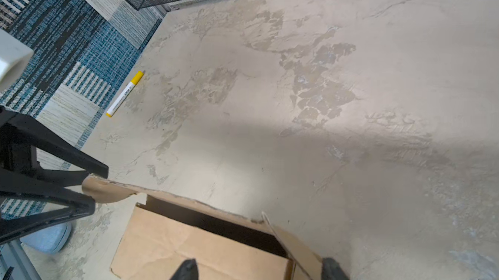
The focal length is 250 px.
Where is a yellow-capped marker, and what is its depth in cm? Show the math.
Location: (126, 93)
Endpoints: (107, 116), (142, 71)
Apparent size = √((142 - 107)² + (116 - 71)²) = 57 px
Real size ≈ 14.4 cm
Distance from the camera = focal length · real size / apparent size = 250 · 14.4 / 57 = 63.2 cm
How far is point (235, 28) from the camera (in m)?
0.570
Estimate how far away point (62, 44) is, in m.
0.662
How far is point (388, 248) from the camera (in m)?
0.250
